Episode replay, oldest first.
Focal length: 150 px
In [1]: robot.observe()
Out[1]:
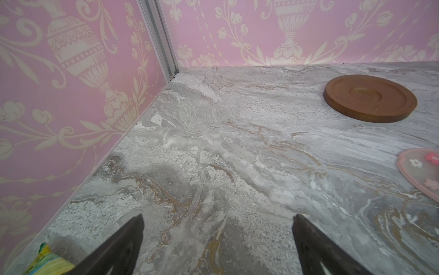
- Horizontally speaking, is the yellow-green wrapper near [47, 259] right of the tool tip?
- no
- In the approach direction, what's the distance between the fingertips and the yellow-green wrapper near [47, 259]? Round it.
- around 1 cm
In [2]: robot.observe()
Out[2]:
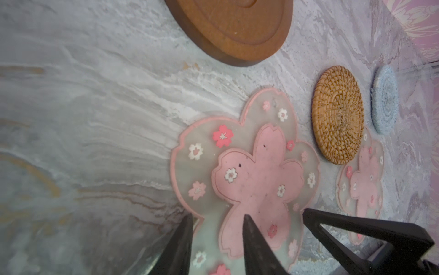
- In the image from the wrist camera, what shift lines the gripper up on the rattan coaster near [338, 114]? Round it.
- right 14 cm, up 3 cm
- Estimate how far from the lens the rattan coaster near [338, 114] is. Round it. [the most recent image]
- around 18 cm
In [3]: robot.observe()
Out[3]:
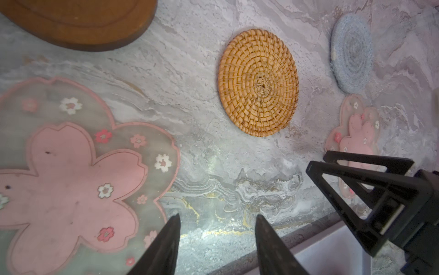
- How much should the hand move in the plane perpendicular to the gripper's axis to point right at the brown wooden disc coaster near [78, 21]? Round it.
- left 9 cm, up 11 cm
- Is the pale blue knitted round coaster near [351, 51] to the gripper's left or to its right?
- right
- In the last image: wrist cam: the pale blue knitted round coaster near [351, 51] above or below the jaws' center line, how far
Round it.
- up 9 cm
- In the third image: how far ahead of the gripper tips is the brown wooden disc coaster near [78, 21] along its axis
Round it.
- around 6 cm
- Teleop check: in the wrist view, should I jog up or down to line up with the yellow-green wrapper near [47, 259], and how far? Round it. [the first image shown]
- down 6 cm
